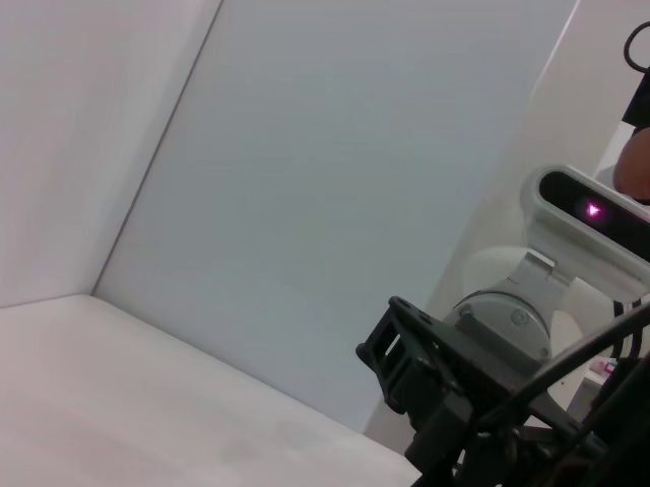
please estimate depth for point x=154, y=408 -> 57.4 cm
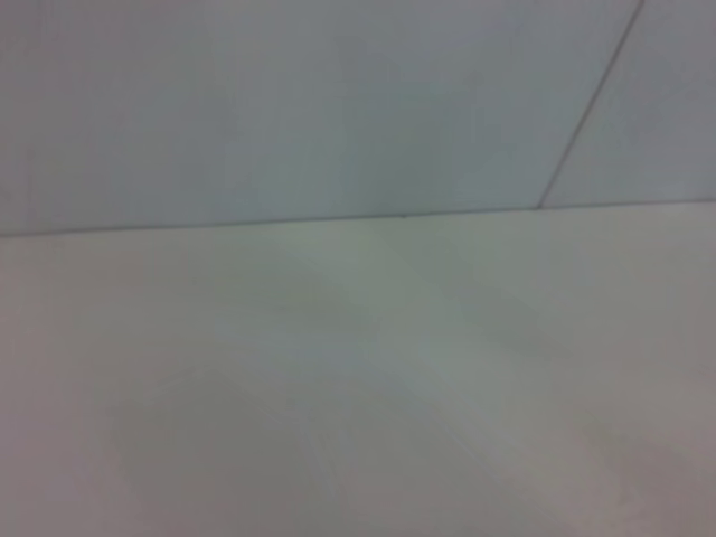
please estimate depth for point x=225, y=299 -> 33.5 cm
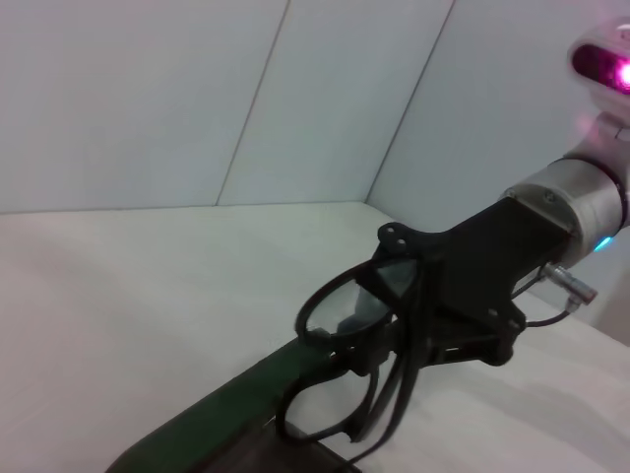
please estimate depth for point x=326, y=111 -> 76.8 cm
